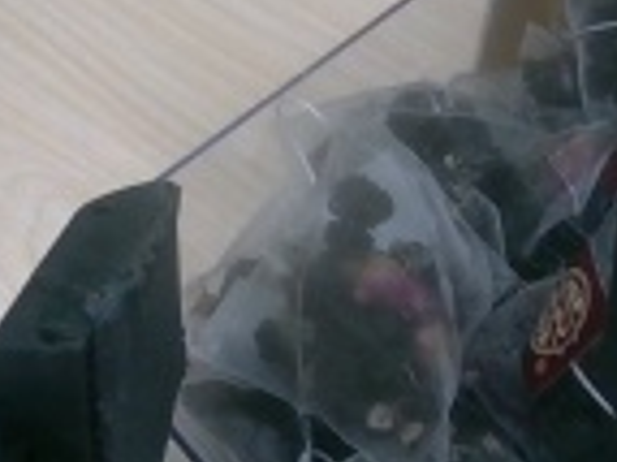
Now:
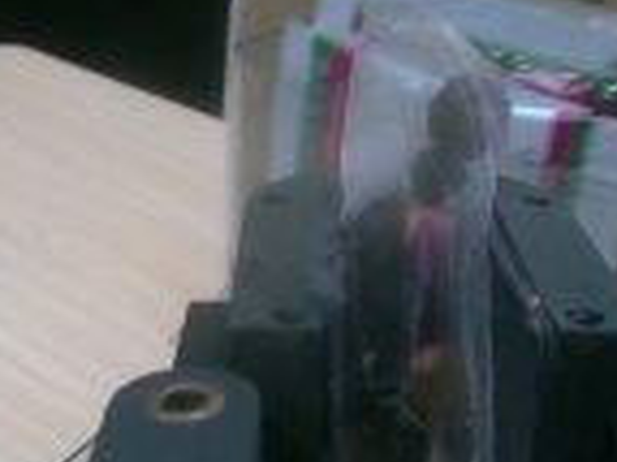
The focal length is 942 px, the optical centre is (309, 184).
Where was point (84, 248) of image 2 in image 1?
out of view
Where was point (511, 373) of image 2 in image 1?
on the gripper
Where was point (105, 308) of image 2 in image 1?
out of view
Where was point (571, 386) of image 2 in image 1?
on the gripper
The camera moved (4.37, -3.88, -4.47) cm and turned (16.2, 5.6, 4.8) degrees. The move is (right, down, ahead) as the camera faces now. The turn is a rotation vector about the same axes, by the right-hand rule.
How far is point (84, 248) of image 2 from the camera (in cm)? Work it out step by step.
In image 1: out of view, so can't triangulate
Depth by eye ≈ 44.4 cm
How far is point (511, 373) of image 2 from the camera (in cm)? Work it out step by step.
In image 1: it moves with the camera, so can't triangulate
Depth by eye ≈ 8.2 cm
